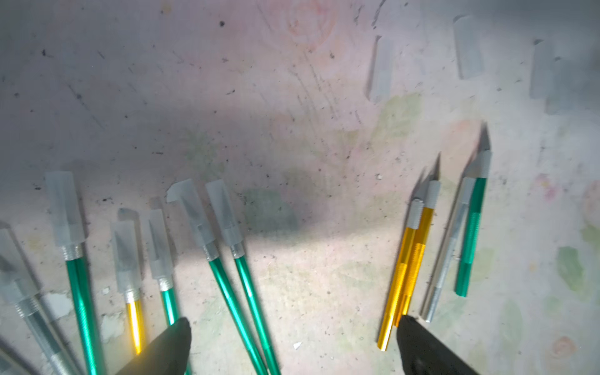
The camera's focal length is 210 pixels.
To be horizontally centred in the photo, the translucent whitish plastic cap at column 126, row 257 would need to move right.
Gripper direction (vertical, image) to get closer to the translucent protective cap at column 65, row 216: up.
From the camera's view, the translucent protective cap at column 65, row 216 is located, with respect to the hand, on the left.
